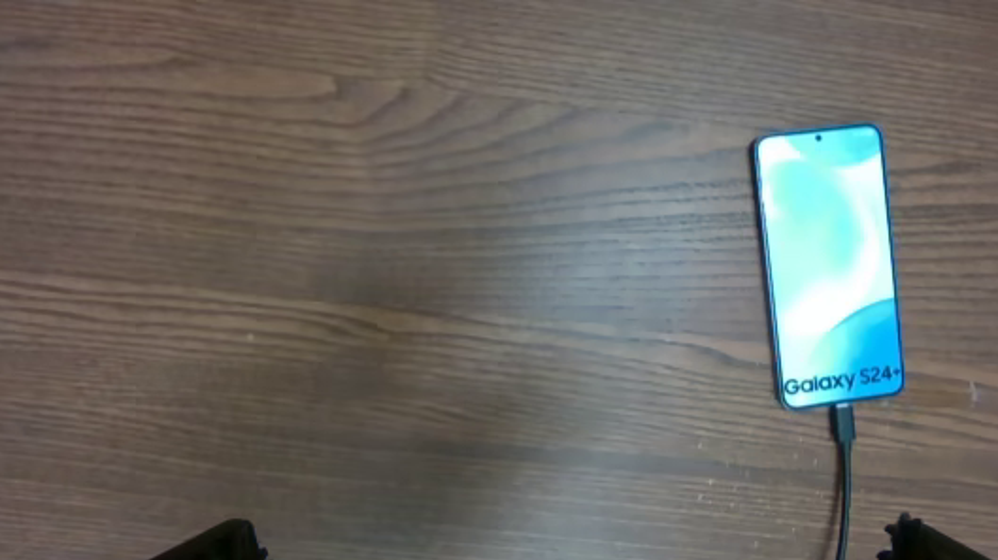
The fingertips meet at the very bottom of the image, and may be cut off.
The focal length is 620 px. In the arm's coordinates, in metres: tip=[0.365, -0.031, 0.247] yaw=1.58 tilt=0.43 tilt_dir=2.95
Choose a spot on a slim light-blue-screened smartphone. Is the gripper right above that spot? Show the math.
Slim light-blue-screened smartphone: at (829, 264)
Going straight down, the gripper lands at: (516, 382)
Offset right in the image ~ 0.177 m
Offset up in the image ~ 0.069 m
Image right, in the arm's axes = (cos(yaw), sin(yaw)) = (cos(1.58), sin(1.58)) = (-0.009, 1.000)
Image up, in the arm's axes = (-sin(yaw), cos(yaw)) = (-1.000, -0.009)
Move = offset right * image right + offset up * image up = 0.177 * (-0.009, 1.000) + 0.069 * (-1.000, -0.009) = (-0.071, 0.176) m
New position = tip + move = (0.365, -0.031) + (-0.071, 0.176) = (0.294, 0.145) m
Distance to move = sqrt((-0.071)**2 + 0.176**2) = 0.190 m
Lined up (within 0.02 m)? 0.190 >= 0.02, so no
